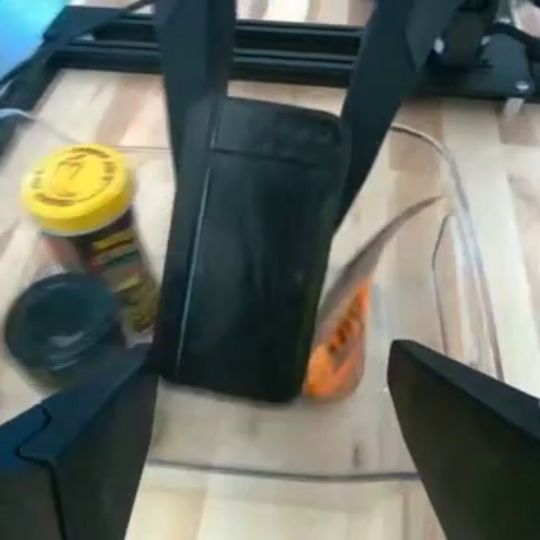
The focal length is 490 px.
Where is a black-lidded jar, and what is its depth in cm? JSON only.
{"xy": [62, 324], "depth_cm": 17.9}
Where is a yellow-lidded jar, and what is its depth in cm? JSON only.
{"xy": [87, 210], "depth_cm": 20.9}
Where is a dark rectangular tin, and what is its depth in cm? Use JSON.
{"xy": [257, 257], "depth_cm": 8.8}
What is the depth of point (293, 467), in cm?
24.8
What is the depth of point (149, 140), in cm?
40.6
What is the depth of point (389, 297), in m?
0.307
